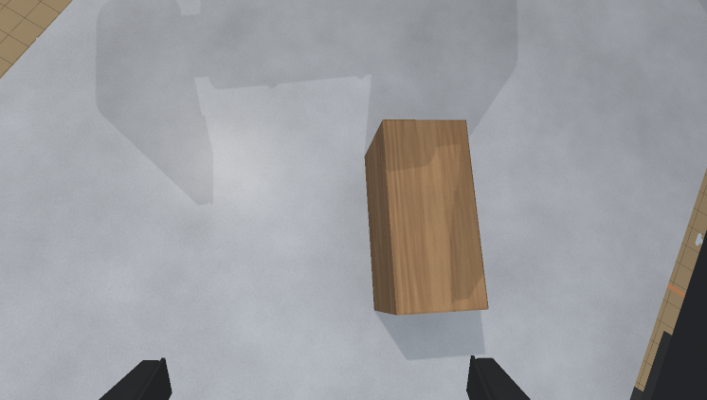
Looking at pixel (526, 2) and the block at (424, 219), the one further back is pixel (526, 2).
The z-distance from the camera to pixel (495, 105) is 250 millimetres.
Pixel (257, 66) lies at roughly 235 millimetres from the camera.
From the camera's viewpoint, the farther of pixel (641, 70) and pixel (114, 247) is pixel (641, 70).
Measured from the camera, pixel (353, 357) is 206 millimetres away.
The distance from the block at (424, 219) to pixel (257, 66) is 135 millimetres.
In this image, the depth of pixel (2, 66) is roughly 217 millimetres.
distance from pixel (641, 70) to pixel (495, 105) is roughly 109 millimetres
